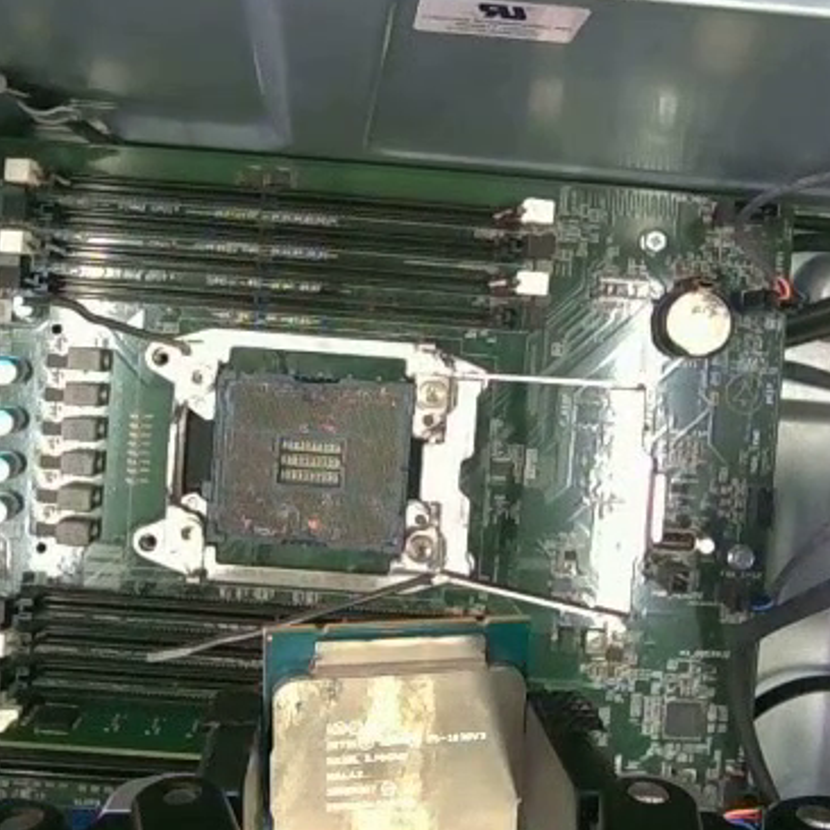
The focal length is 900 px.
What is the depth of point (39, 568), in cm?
27.3
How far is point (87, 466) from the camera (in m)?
0.27
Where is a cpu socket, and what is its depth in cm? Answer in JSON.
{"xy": [316, 447], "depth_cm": 27.1}
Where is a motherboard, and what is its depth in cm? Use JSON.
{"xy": [159, 402], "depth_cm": 27.3}
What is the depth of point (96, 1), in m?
0.17
